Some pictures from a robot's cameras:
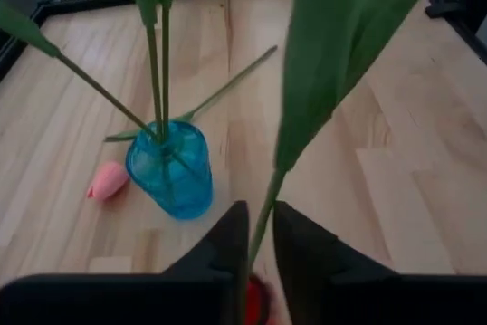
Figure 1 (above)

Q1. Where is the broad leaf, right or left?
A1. left

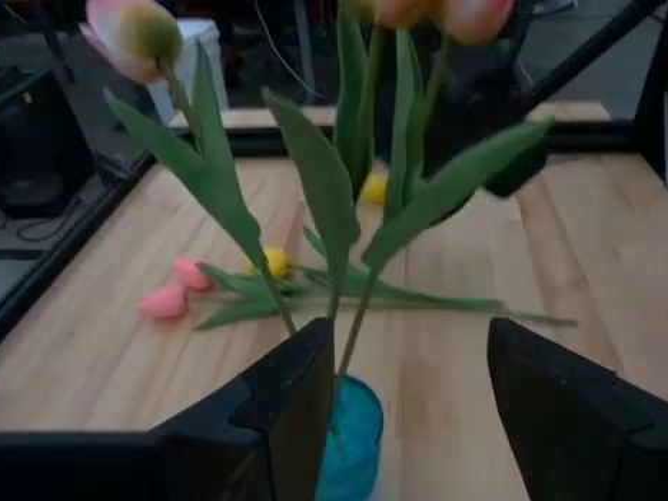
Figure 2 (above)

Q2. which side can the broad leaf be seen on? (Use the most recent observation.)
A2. right

